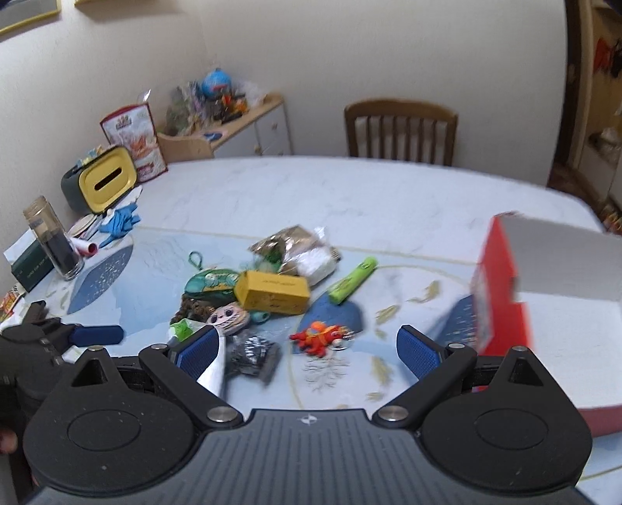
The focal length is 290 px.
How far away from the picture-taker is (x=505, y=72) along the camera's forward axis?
30.97 inches

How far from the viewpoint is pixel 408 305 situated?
32.4cm

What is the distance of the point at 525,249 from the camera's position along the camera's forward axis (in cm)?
26.7

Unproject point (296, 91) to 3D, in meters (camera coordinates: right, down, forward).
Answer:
(-0.055, -0.745, 1.140)

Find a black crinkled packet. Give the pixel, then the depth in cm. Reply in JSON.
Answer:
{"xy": [252, 355], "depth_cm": 27.1}

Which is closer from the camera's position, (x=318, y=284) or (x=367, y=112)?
(x=318, y=284)

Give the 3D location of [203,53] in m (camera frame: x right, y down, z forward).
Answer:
(-0.490, -0.961, 1.039)

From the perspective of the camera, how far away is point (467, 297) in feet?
1.043

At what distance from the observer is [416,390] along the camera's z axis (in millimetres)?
64

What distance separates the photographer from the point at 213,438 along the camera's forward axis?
1.86 inches

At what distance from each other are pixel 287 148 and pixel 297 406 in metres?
1.224

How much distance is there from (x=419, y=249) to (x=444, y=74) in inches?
38.31

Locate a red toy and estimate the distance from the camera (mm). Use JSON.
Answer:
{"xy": [320, 336], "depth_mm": 294}

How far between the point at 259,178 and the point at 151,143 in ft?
1.208

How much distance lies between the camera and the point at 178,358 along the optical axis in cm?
9.0

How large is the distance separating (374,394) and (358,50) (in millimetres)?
1203

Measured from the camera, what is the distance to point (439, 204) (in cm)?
46.5

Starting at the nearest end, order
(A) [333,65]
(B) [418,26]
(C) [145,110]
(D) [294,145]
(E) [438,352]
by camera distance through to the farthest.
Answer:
1. (E) [438,352]
2. (C) [145,110]
3. (B) [418,26]
4. (A) [333,65]
5. (D) [294,145]

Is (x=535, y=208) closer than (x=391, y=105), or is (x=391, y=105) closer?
(x=535, y=208)
